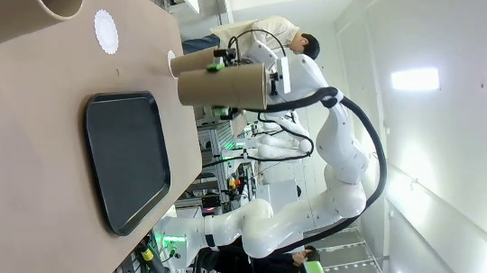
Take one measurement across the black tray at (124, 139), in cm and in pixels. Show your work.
True size ~ 25.8 cm
Opposite edges: (116, 94), (140, 219)
Size in pixels = sqrt((140 - 116)**2 + (219 - 94)**2) = 127 px
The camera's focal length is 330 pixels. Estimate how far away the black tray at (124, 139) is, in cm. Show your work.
Distance = focal length * true size / size in pixels = 330 * 25.8 / 127 = 67.0 cm
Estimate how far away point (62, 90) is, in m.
0.462
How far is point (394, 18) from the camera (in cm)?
302.3
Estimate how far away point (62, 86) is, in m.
0.463
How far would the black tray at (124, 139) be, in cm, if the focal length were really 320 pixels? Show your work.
Distance = focal length * true size / size in pixels = 320 * 25.8 / 127 = 65.0 cm
